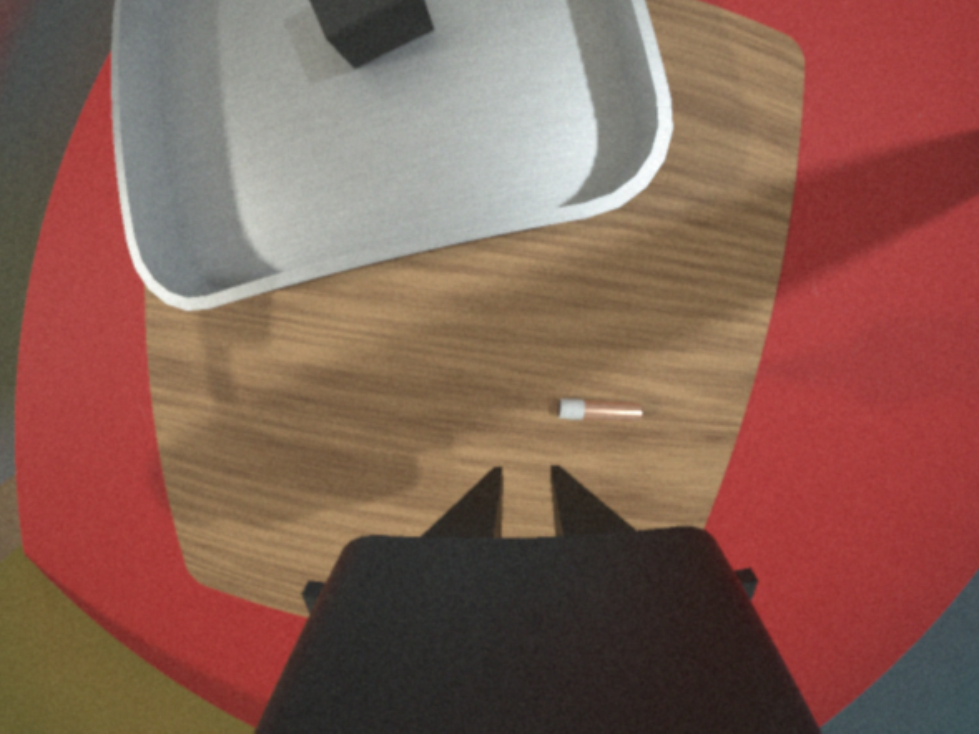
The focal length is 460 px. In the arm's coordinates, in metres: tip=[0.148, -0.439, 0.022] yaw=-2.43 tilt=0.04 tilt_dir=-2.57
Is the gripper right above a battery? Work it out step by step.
Battery: pixel (599, 411)
Where the gripper would land: (516, 382)
Error right in the image ≈ 0.042 m
Error up in the image ≈ -0.014 m
Image right, in the arm's axes = (cos(yaw), sin(yaw)) = (cos(-2.43), sin(-2.43)) = (-0.757, -0.653)
Image up, in the arm's axes = (-sin(yaw), cos(yaw)) = (0.653, -0.757)
Move = error right * image right + error up * image up = 0.042 * (-0.757, -0.653) + (-0.014) * (0.653, -0.757) = (-0.041, -0.017) m
Target = tip + move = (0.148, -0.439) + (-0.041, -0.017) = (0.107, -0.456) m
Length of the move = sqrt((-0.041)^2 + (-0.017)^2) = 0.044 m
Lined up (within 0.02 m)? 0.044 >= 0.02, so no
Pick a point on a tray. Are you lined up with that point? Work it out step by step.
Tray: pixel (379, 137)
Where the gripper would land: (516, 382)
Error right in the image ≈ -0.063 m
Error up in the image ≈ 0.129 m
Image right, in the arm's axes = (cos(yaw), sin(yaw)) = (cos(-2.43), sin(-2.43)) = (-0.757, -0.653)
Image up, in the arm's axes = (-sin(yaw), cos(yaw)) = (0.653, -0.757)
Move = error right * image right + error up * image up = -0.063 * (-0.757, -0.653) + 0.129 * (0.653, -0.757) = (0.132, -0.057) m
Target = tip + move = (0.148, -0.439) + (0.132, -0.057) = (0.280, -0.496) m
Length of the move = sqrt(0.132^2 + (-0.057)^2) = 0.144 m
Lined up (within 0.02 m)? 0.144 >= 0.02, so no
